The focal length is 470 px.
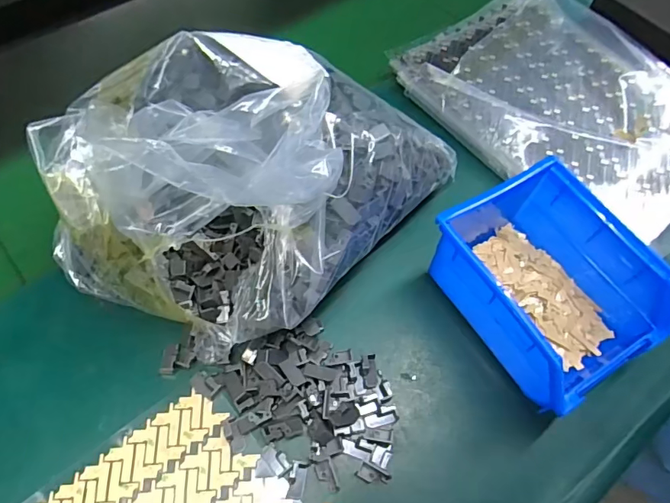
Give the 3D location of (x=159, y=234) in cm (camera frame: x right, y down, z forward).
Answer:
(-9.0, -0.8, 24.0)

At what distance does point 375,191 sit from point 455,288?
8.9 cm

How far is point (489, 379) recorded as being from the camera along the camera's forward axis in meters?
0.326

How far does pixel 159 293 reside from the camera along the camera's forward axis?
284 millimetres

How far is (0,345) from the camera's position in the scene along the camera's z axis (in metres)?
0.316

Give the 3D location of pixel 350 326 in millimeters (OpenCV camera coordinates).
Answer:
(11, 56, 339)

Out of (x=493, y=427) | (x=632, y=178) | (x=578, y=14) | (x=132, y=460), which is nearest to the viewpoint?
(x=132, y=460)

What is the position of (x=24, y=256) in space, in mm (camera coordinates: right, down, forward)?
(-242, 5, 361)

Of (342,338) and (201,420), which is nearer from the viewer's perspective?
(201,420)

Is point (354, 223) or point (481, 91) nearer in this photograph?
point (354, 223)

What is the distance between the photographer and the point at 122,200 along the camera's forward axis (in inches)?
10.45

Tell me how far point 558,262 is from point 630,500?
0.902 m

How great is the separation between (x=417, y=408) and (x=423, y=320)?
6.5 centimetres

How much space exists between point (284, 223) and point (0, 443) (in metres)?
0.229

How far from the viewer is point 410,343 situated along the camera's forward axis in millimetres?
334

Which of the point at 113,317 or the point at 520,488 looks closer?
the point at 520,488

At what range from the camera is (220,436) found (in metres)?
0.292

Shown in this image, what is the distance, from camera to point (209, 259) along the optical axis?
30.9cm

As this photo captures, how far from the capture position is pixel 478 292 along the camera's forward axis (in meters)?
0.307

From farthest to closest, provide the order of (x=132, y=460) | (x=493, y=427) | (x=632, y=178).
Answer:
1. (x=632, y=178)
2. (x=493, y=427)
3. (x=132, y=460)

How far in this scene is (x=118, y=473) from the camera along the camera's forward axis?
10.93 inches

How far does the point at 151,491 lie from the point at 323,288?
16.2cm

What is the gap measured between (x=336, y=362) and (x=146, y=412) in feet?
0.421
